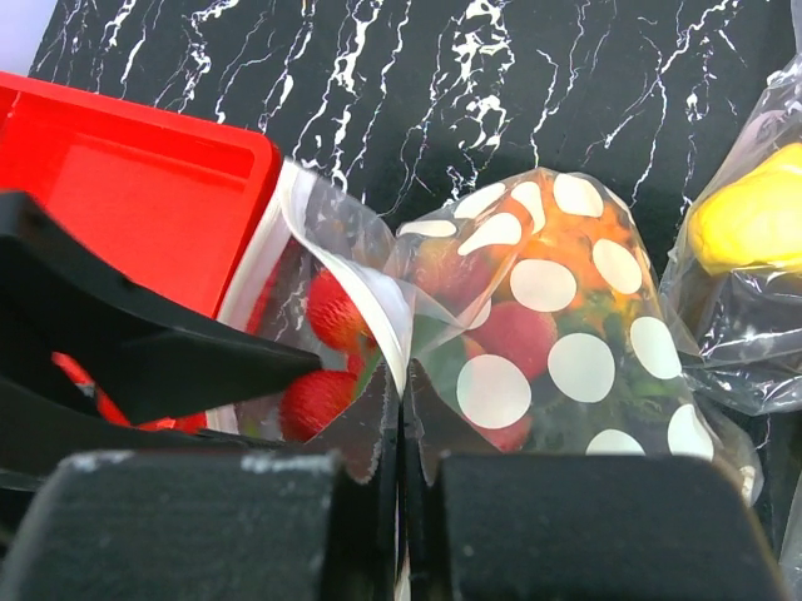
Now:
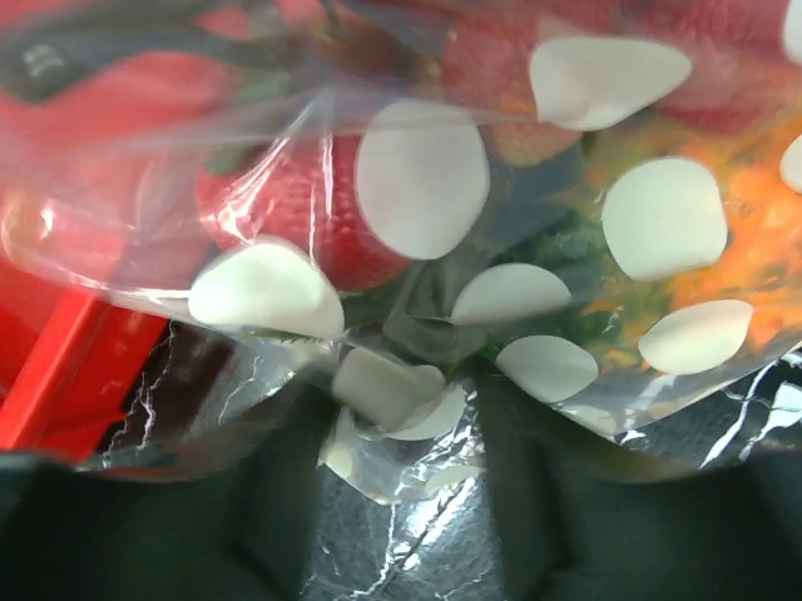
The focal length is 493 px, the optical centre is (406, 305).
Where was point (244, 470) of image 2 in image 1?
on the gripper
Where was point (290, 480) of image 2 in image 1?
on the gripper
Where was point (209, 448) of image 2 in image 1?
on the gripper
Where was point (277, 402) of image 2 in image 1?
on the gripper
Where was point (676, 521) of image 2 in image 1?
on the gripper
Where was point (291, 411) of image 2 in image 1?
on the gripper
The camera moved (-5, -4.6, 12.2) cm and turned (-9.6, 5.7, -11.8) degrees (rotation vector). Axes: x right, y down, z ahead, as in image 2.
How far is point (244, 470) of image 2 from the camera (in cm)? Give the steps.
In image 1: it moves with the camera, so can't triangulate
Depth by eye ≈ 7.1 cm
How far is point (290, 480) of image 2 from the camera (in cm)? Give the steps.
In image 1: it moves with the camera, so can't triangulate
Depth by eye ≈ 9.6 cm
